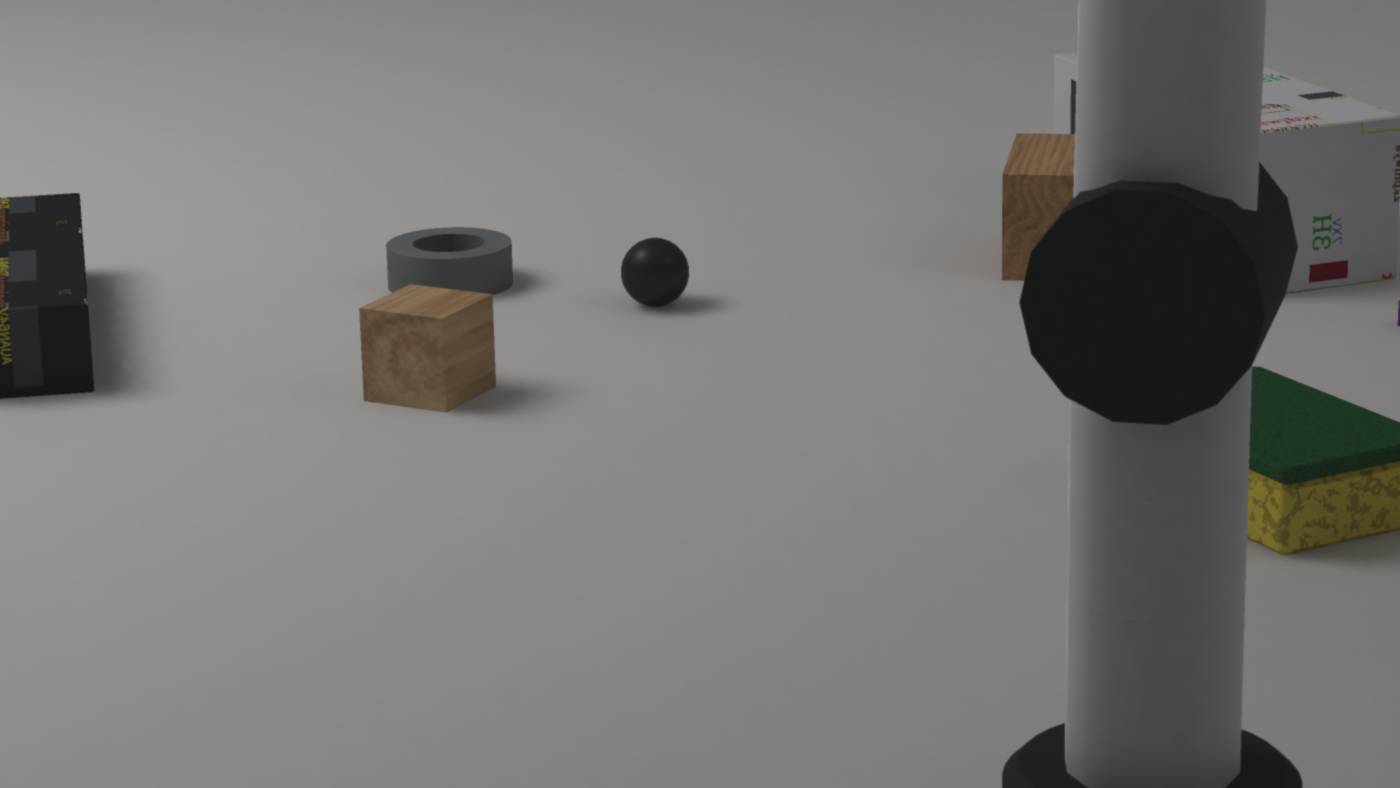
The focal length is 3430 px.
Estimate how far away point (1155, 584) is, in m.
0.870
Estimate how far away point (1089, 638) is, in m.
0.884
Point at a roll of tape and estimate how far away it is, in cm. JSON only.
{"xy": [451, 260], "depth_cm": 148.5}
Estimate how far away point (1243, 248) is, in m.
0.828
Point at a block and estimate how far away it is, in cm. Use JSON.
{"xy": [1033, 195], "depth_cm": 149.1}
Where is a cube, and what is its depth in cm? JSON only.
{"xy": [427, 348], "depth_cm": 133.1}
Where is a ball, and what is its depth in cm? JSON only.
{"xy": [655, 272], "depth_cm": 145.8}
